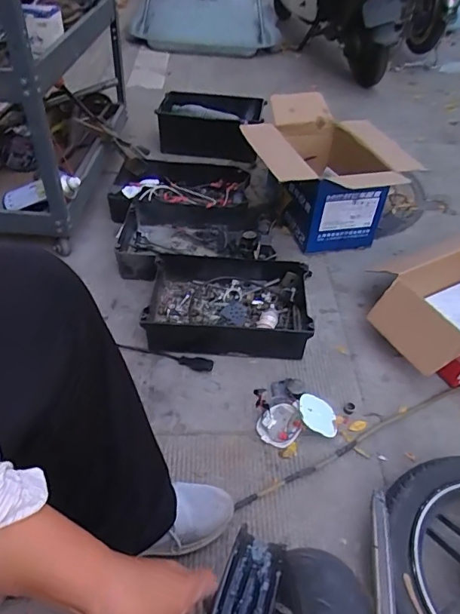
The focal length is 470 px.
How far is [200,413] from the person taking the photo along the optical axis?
83.6cm

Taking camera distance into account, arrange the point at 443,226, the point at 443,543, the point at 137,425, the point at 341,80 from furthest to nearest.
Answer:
1. the point at 341,80
2. the point at 443,226
3. the point at 443,543
4. the point at 137,425

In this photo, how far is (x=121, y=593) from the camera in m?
0.329

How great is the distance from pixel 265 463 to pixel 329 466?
0.108m

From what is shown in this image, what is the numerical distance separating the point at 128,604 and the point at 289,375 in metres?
0.618

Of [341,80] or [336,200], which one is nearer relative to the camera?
[336,200]

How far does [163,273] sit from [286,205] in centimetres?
44.9

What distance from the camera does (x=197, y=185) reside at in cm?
133.6

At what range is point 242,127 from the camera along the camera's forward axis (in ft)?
4.089

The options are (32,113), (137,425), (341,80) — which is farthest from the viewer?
(341,80)

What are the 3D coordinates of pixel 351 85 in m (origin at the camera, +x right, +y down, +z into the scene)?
(0.553, -1.012, 2.141)

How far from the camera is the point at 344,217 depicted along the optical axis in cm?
115.9

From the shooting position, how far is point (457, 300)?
108.1 cm

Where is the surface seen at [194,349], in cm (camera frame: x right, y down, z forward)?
(-7.0, 8.5, 93.4)

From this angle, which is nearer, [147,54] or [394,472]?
[394,472]

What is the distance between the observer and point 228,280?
103.4 cm

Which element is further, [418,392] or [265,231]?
[265,231]

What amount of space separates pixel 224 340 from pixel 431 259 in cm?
49.1

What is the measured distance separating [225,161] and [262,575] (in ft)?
4.170

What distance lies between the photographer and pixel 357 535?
2.311 ft

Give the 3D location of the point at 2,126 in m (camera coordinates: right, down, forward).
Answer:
(-0.671, -0.533, 1.381)

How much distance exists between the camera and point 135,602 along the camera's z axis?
333 millimetres

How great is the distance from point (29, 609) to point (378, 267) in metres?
0.865
